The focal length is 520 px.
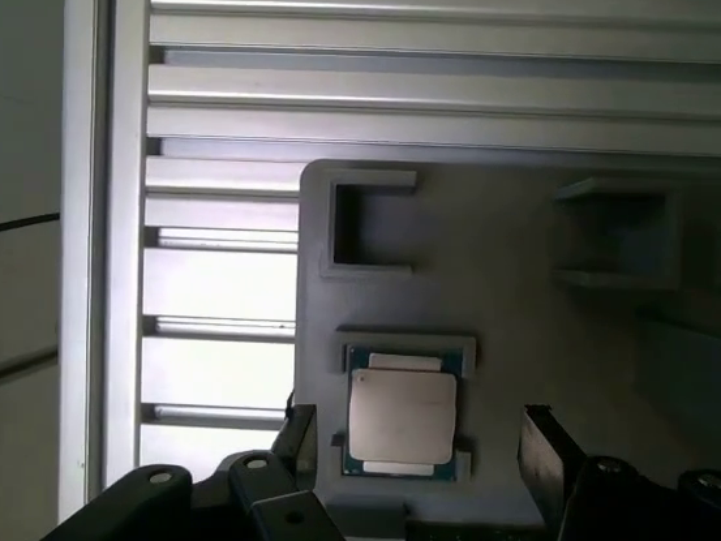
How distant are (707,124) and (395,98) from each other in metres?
0.135

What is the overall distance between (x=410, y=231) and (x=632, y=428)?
0.128m

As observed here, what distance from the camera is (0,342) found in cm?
111.5

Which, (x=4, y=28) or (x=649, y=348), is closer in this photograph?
(x=649, y=348)

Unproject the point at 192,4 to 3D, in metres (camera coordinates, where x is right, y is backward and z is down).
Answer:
(-0.073, -0.224, -0.116)

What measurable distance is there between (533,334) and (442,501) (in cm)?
8.2

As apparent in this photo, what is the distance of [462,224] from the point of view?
0.215m

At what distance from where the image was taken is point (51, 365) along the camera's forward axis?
111.0 centimetres

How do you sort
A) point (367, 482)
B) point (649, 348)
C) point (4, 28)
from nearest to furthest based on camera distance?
point (649, 348) → point (367, 482) → point (4, 28)

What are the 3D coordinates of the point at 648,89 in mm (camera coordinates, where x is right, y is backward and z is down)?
(124, -214, -78)

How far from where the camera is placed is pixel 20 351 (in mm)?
1113

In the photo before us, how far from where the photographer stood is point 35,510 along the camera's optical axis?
44.57 inches

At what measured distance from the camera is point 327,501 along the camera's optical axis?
0.223 metres

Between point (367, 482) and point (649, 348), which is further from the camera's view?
point (367, 482)

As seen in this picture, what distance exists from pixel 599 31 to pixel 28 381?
1257mm

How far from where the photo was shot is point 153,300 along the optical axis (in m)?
0.232

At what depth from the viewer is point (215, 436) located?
0.768ft

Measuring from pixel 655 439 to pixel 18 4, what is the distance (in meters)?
1.351

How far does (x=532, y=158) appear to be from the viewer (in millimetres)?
219

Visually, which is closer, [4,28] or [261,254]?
[261,254]

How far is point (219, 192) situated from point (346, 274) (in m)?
0.082

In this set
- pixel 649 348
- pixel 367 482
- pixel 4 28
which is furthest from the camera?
pixel 4 28

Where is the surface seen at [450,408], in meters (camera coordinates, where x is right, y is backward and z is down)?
(0.036, -0.205, 0.055)
